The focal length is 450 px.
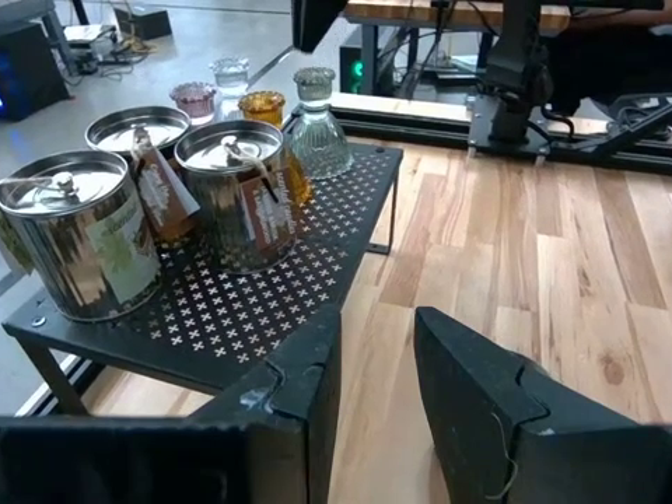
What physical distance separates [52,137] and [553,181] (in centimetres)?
296.4

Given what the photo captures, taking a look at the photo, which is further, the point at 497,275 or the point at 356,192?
the point at 497,275

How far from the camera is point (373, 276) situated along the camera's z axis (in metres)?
0.549

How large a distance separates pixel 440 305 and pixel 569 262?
0.607 ft

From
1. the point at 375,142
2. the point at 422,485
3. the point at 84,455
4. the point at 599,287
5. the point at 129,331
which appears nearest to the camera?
the point at 84,455

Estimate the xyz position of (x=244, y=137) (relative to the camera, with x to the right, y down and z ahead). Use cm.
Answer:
(-6.8, -8.5, 33.9)

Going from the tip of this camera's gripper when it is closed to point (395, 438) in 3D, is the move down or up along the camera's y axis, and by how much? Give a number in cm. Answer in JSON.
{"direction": "down", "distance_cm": 14.2}

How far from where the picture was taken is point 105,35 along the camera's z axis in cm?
378.6

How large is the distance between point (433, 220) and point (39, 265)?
47.8 centimetres

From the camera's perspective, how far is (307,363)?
75 mm

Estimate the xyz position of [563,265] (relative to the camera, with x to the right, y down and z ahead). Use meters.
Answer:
(0.280, 0.016, 0.554)

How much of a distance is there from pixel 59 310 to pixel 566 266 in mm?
531

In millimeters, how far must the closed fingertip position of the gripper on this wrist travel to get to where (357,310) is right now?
401

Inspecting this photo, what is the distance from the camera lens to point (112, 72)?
3.638 m

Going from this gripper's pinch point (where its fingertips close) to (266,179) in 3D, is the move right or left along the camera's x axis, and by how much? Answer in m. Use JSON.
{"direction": "left", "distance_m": 0.056}

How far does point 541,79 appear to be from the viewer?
67.5 cm

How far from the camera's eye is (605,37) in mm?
1681

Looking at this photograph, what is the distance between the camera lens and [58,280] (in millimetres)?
287

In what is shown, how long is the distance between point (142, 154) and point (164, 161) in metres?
0.017

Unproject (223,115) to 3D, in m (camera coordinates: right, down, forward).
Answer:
(-0.116, -0.141, 0.470)

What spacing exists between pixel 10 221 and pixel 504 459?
0.969 feet

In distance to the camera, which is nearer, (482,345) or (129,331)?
(482,345)

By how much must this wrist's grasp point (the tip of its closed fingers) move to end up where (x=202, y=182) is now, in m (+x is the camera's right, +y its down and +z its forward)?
(-0.100, -0.067, 0.196)

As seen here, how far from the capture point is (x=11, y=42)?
286.5 cm

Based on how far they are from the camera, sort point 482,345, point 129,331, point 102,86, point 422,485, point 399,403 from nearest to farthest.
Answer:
point 482,345
point 129,331
point 422,485
point 399,403
point 102,86

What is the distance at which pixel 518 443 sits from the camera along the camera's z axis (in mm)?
58

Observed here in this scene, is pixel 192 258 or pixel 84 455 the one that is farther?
pixel 192 258
